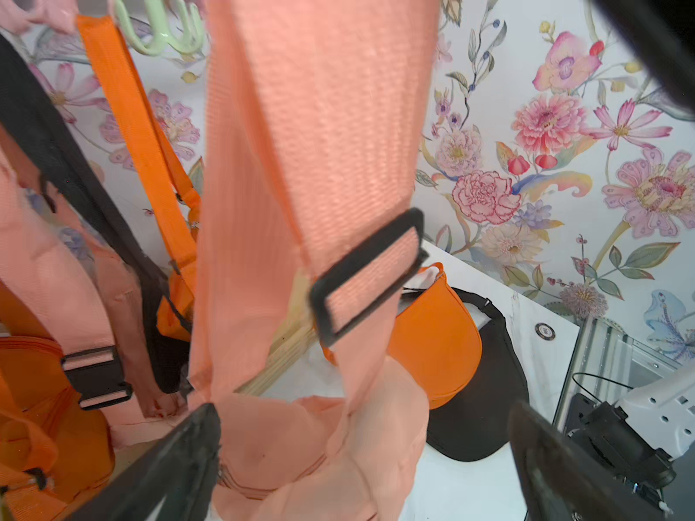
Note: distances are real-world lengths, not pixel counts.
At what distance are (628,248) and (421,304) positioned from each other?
16.37 inches

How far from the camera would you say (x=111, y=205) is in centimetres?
27.4

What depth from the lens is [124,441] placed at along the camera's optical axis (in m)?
0.374

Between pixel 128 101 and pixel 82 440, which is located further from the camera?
pixel 82 440

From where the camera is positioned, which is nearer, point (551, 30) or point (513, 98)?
point (551, 30)

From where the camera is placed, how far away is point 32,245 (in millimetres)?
247

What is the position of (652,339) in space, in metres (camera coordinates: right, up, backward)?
(0.643, -0.156, -0.578)

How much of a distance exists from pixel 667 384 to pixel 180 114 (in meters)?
0.806

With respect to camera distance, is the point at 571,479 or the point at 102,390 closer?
the point at 571,479

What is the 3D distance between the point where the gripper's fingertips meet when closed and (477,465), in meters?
0.463

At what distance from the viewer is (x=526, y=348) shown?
57.7 cm

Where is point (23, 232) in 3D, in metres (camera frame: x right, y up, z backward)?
(-0.249, 0.021, -0.241)

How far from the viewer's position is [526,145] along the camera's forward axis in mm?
575

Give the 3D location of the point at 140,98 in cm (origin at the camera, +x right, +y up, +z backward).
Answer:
(-18.5, 13.7, -27.3)

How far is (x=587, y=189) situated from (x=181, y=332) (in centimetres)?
73.0

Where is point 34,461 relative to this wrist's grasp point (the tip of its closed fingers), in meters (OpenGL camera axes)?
(-0.250, -0.098, -0.151)

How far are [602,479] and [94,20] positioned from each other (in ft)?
1.283

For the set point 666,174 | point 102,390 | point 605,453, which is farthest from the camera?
point 666,174

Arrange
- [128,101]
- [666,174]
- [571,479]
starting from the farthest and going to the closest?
[666,174], [128,101], [571,479]

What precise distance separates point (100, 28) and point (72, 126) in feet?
0.963

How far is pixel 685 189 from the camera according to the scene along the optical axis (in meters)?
0.446

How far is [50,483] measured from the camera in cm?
25.1

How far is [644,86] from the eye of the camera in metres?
0.425

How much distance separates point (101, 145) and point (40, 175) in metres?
0.308

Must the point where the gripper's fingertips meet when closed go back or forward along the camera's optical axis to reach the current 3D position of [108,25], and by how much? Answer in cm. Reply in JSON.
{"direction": "forward", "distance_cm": 15.1}

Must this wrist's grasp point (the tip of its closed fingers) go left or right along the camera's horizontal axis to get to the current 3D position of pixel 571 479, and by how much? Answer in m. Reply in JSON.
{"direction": "right", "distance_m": 0.046}

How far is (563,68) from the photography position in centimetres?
48.1
